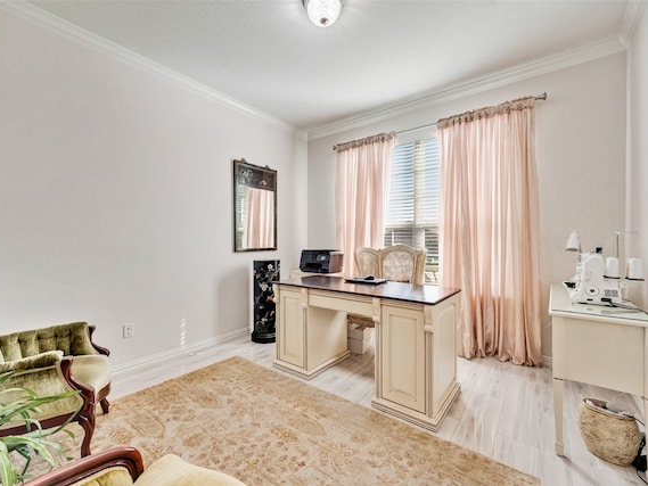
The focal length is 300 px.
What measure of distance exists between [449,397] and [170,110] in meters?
3.39

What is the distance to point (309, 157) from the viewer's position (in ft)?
14.6

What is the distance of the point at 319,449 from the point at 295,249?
2.88 metres

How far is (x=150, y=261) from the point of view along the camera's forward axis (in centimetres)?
269

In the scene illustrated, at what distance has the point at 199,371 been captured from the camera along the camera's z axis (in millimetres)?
2555

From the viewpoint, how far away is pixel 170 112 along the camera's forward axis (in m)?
2.82

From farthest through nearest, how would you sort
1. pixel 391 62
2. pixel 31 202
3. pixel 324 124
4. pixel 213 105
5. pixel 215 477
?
pixel 324 124 > pixel 213 105 > pixel 391 62 > pixel 31 202 > pixel 215 477

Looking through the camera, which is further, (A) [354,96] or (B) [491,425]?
(A) [354,96]

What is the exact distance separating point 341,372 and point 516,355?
1.61 m

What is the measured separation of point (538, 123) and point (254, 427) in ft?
11.1

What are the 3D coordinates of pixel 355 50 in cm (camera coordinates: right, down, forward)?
(27, -163, 253)

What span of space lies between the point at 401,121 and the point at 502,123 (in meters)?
1.10

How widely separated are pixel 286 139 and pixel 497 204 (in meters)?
2.74

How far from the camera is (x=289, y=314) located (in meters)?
2.60

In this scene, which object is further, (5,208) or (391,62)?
(391,62)

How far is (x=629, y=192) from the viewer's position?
2.38 metres

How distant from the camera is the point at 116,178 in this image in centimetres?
246

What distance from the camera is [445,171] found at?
3173 mm

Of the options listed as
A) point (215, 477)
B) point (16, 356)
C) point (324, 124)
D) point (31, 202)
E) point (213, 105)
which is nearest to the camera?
point (215, 477)

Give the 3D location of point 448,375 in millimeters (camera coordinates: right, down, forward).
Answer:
(866, 925, 2112)

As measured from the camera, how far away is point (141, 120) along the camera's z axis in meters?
2.62

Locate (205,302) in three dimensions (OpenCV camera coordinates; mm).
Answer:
(-1269, 632, 3149)
